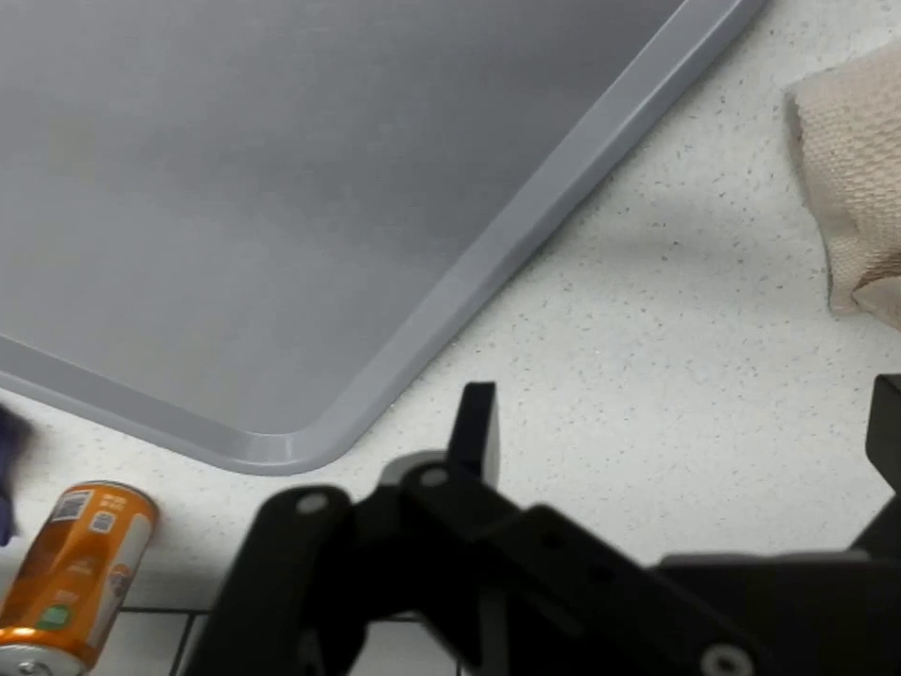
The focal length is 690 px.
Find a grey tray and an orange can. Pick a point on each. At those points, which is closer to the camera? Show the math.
Grey tray: at (265, 173), depth ≈ 30.4 cm
Orange can: at (45, 630), depth ≈ 35.3 cm
Depths: 30.4 < 35.3
Closer: grey tray
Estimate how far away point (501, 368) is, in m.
0.39
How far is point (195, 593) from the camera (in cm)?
51.2
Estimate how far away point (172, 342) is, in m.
0.36
